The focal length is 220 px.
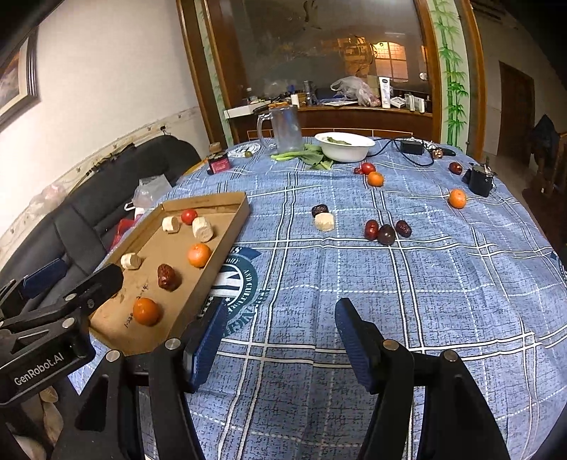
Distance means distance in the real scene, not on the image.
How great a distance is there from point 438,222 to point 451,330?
184 mm

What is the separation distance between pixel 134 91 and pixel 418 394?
72.69 inches

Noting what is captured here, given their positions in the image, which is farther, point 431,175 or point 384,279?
point 431,175

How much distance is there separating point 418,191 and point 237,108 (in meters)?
1.17

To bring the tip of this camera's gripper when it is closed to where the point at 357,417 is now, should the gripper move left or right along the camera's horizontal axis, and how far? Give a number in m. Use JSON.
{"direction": "right", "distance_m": 0.058}

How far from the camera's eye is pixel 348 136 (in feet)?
1.71

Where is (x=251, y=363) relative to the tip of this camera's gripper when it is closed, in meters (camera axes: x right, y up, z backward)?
(-0.027, -0.073, -0.048)

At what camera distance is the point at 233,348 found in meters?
0.19

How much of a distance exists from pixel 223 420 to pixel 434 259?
0.29m

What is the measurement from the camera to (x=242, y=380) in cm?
16.4

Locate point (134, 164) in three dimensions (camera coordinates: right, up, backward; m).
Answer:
(-0.871, 0.480, -1.022)

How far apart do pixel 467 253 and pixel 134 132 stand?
5.659 ft

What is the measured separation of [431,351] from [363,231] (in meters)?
0.19

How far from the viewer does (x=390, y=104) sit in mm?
782

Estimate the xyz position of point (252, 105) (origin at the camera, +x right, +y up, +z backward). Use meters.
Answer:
(-0.161, 0.811, -1.079)

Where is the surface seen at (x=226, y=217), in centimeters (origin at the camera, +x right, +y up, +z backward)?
(-9.6, 4.8, -37.9)

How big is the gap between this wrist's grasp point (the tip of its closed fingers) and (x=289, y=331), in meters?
0.08

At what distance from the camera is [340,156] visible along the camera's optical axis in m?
0.47

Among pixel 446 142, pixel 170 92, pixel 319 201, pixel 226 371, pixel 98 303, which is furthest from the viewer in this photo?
pixel 170 92

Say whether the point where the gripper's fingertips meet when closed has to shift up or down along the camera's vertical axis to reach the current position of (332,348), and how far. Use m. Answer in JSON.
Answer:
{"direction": "down", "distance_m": 0.057}

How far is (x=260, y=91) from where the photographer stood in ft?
3.98

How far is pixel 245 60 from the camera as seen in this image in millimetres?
1076

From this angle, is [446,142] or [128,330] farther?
[446,142]

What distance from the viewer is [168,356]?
2.65 inches

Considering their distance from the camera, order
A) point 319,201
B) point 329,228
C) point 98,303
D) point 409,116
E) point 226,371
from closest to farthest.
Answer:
point 98,303
point 226,371
point 329,228
point 319,201
point 409,116

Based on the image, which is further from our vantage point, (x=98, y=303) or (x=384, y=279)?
(x=384, y=279)

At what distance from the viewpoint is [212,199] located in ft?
1.26
